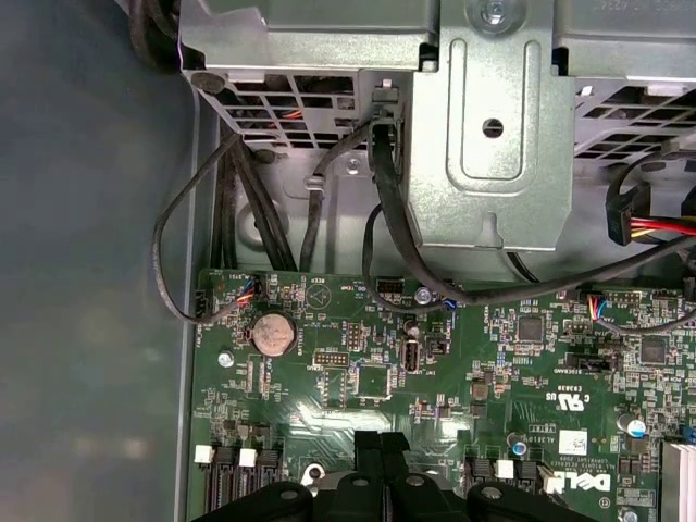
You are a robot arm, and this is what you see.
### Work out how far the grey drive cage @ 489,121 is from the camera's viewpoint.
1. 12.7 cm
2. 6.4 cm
1

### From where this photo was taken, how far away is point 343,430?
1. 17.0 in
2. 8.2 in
2

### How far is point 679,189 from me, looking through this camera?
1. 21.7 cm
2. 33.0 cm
1

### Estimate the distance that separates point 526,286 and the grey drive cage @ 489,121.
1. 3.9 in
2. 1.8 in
1

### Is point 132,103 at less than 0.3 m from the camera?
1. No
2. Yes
2

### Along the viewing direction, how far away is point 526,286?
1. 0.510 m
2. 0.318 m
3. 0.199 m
3

